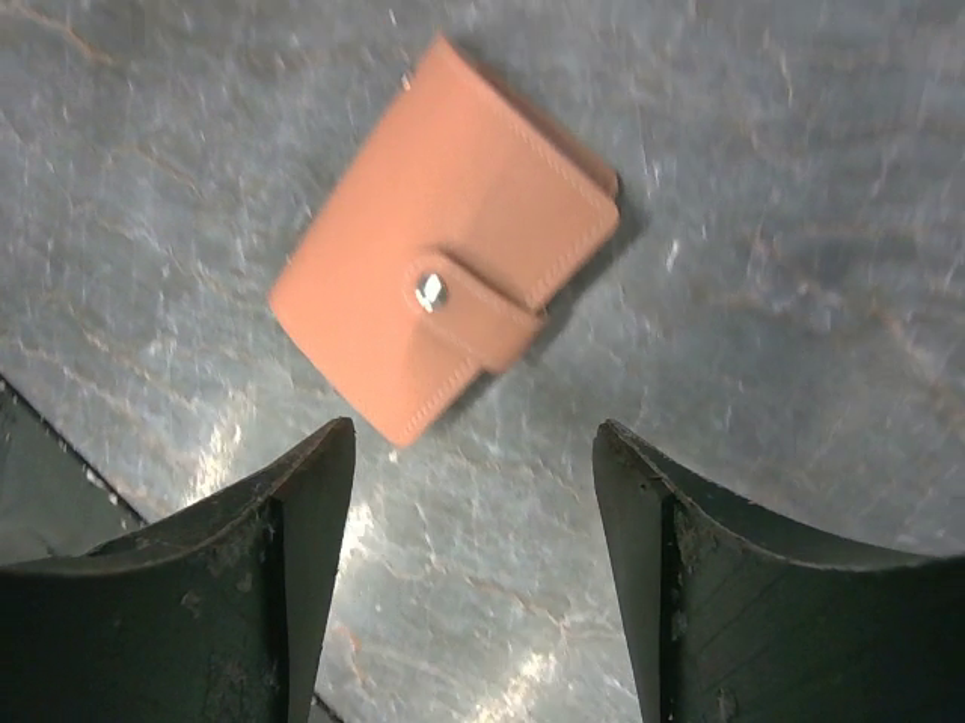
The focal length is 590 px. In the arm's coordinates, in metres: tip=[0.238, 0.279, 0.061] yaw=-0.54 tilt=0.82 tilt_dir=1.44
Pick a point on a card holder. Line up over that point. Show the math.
Card holder: pixel (471, 207)
Going straight down, the gripper lands at: (530, 397)
Offset right in the image ≈ -0.009 m
Offset up in the image ≈ 0.058 m
Image right, in the arm's axes = (cos(yaw), sin(yaw)) = (cos(-0.54), sin(-0.54)) = (0.858, -0.514)
Image up, in the arm's axes = (-sin(yaw), cos(yaw)) = (0.514, 0.858)
Move = offset right * image right + offset up * image up = -0.009 * (0.858, -0.514) + 0.058 * (0.514, 0.858) = (0.022, 0.054) m
New position = tip + move = (0.238, 0.279) + (0.022, 0.054) = (0.260, 0.333) m
Length of the move = sqrt(0.022^2 + 0.054^2) = 0.058 m
Lined up to begin with (within 0.02 m)? 0.058 >= 0.02, so no
